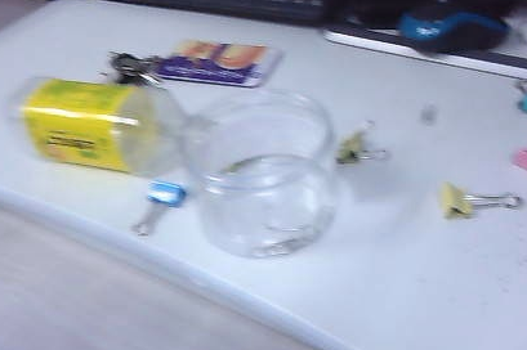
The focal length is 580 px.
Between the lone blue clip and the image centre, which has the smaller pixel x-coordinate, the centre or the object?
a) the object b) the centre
a) the object
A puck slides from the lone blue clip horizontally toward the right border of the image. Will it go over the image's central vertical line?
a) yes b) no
a) yes
